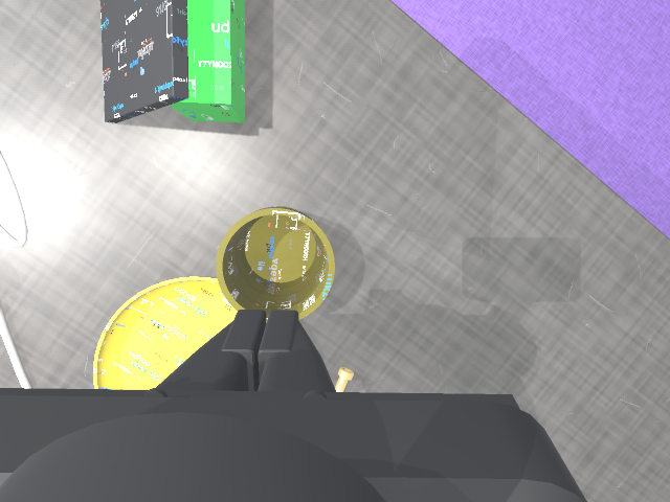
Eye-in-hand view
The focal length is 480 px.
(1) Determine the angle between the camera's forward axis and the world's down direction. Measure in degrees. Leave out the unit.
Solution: 9
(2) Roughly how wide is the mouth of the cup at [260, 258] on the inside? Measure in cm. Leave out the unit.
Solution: 6.3
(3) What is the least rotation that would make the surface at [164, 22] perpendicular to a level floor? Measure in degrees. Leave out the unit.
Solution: 34
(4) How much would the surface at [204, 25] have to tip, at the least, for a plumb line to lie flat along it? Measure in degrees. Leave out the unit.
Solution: 90
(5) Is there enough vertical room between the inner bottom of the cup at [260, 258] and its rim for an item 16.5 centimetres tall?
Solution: No.
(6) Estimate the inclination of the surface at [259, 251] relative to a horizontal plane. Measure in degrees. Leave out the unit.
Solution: 0
